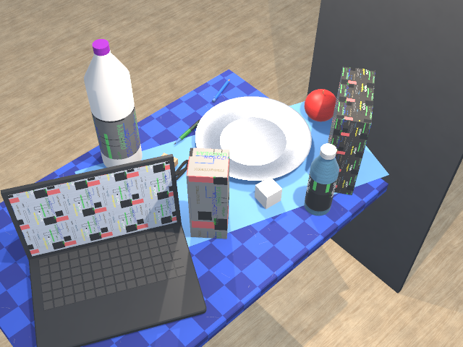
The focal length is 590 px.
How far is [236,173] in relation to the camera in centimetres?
126.9

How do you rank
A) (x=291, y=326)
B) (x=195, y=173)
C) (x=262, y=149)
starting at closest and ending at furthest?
(x=195, y=173) < (x=262, y=149) < (x=291, y=326)

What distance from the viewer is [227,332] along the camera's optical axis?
2028mm

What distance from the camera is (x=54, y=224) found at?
108.7cm

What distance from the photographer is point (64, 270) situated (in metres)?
1.116

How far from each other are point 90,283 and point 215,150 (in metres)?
0.339

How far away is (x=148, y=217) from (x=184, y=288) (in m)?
0.156

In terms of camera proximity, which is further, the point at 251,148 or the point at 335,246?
the point at 335,246

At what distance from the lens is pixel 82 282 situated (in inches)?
43.29

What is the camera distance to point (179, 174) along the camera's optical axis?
127.9 cm

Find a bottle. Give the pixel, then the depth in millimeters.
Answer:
(322, 181), 1136 millimeters

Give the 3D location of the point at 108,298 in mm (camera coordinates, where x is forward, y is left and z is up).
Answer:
(1078, 225, -230)

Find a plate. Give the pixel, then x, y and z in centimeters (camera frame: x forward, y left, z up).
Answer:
(256, 136), at (135.8, -5.8, 8.4)

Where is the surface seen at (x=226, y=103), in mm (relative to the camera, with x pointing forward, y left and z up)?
(1408, 11, 167)

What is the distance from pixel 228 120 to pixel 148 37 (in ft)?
6.060

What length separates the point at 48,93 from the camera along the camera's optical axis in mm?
2801

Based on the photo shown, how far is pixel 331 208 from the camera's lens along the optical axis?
4.044 ft

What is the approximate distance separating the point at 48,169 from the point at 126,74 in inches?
58.60

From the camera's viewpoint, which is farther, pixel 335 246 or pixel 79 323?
pixel 335 246
